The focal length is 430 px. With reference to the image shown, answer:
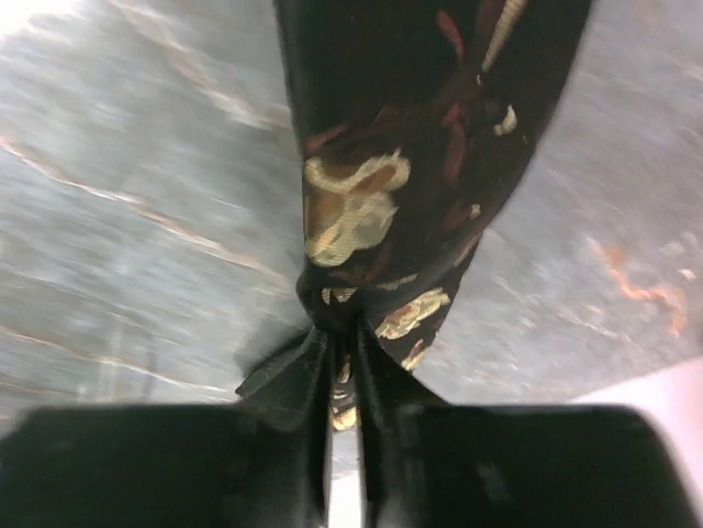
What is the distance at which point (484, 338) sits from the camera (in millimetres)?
217

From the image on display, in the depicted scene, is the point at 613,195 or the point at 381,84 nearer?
the point at 381,84

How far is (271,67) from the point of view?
8.5 cm

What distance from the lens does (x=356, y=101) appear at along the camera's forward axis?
0.093 metres

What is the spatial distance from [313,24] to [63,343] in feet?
0.424

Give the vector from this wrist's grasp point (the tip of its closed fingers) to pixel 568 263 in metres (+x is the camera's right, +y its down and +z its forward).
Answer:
(0.092, -0.021, 0.026)

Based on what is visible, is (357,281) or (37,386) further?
(37,386)

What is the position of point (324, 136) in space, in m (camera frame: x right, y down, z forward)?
(-0.006, -0.029, 0.098)

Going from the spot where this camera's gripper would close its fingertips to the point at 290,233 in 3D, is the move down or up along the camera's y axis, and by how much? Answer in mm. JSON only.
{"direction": "up", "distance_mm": 30}

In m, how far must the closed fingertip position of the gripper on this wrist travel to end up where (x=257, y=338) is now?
0.039

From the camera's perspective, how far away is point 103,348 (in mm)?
148

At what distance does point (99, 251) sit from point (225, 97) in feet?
0.187

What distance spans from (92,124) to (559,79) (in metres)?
0.105

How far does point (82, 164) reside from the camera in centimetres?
9.2

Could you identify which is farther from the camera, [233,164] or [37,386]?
[37,386]

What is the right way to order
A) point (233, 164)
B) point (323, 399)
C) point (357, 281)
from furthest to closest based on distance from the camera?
point (357, 281), point (233, 164), point (323, 399)

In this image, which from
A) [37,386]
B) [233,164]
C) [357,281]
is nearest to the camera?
[233,164]

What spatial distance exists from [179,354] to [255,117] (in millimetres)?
107

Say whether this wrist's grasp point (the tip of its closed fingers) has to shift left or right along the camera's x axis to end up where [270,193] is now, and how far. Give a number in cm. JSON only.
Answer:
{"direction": "left", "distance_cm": 1.8}

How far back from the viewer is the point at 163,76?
8.2 centimetres

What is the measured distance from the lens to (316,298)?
13.2 cm

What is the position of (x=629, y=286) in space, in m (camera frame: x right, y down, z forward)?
(0.137, 0.011, 0.208)

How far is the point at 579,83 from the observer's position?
105mm

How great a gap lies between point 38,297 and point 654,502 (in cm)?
14.3

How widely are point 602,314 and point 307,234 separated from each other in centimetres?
18.4

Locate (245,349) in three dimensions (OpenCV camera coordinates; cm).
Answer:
(-4.2, 3.4, 17.2)

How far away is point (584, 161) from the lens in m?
0.128
